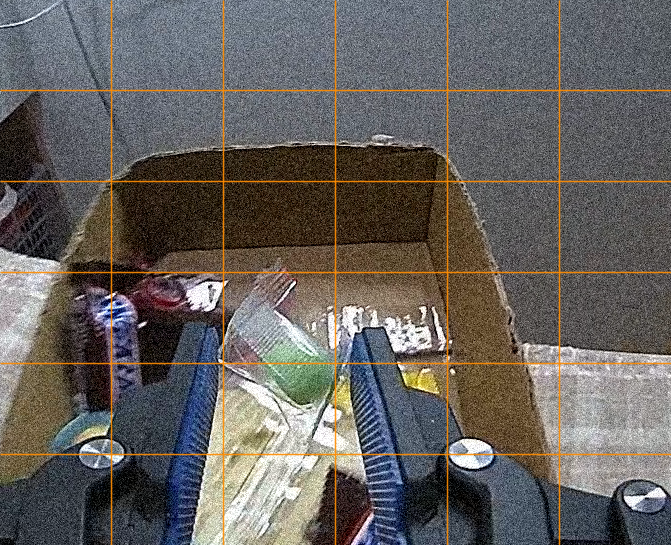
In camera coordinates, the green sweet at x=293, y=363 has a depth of 12.9 centimetres.
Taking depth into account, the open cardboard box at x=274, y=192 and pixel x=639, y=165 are 48.8 centimetres apart.
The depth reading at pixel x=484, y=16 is 52.1 centimetres.
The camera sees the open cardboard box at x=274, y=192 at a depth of 29.2 centimetres.
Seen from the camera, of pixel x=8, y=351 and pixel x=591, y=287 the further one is pixel x=591, y=287.
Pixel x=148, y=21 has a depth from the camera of 60.6 centimetres.
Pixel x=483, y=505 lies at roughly 7.5 centimetres from the camera.
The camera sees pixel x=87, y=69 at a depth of 67.3 centimetres.
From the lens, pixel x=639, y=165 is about 59.4 centimetres away.
